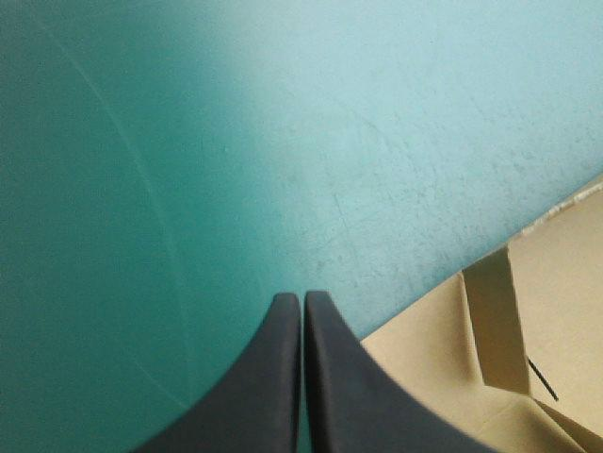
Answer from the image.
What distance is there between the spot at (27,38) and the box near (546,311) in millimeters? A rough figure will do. 523 mm.
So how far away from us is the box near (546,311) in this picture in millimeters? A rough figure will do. 373 mm.
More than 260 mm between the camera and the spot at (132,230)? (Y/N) Y.
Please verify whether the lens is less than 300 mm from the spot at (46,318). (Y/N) N.
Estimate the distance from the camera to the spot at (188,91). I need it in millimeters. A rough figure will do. 433 mm.
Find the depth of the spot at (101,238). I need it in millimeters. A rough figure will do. 400 mm.
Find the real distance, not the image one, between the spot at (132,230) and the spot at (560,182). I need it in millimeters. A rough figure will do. 370 mm.
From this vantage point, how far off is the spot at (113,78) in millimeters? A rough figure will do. 438 mm.
